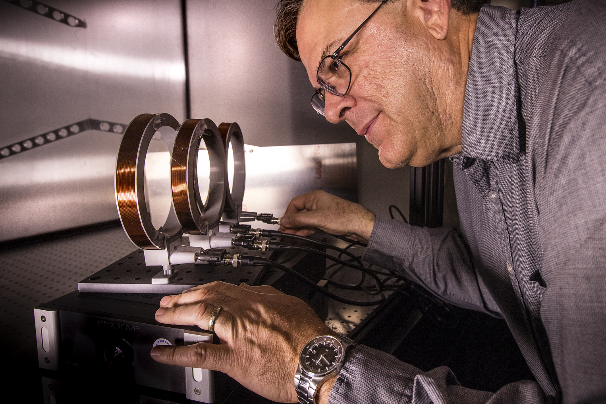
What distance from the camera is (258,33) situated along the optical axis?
3.77ft

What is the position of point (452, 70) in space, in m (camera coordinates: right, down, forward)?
(0.29, -0.25, 0.66)

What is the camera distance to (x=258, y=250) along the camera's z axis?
0.82 m

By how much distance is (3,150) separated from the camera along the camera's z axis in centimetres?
82

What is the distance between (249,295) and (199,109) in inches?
33.7

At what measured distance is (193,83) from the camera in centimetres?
124

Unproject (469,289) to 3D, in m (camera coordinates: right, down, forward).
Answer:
(0.45, 0.23, 0.95)

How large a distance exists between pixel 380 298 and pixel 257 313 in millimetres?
518

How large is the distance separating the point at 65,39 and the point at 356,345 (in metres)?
0.96

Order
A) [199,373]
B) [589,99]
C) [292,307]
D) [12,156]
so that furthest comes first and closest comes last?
[12,156] → [292,307] → [199,373] → [589,99]

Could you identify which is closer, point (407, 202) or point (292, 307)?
point (292, 307)

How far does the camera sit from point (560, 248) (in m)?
0.39

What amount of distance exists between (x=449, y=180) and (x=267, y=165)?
650 mm

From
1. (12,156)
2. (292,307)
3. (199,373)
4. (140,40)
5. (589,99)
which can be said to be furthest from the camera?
(140,40)

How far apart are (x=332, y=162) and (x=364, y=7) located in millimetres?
641

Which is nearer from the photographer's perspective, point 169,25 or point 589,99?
point 589,99

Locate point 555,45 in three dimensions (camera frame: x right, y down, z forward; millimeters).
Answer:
(355, -220, 459)

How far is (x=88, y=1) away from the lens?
940mm

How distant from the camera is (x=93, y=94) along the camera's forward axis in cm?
99

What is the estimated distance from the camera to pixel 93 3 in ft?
3.13

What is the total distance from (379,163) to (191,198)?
0.74m

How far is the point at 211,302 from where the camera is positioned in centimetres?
55

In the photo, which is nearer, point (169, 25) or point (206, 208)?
point (206, 208)
